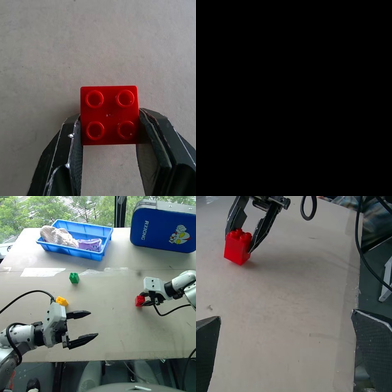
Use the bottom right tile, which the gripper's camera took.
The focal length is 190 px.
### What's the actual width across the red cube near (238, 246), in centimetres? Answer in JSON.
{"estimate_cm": 3.3}

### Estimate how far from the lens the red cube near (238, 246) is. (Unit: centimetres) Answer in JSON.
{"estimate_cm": 25.4}

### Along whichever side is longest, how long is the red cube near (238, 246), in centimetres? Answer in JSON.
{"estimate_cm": 4.8}

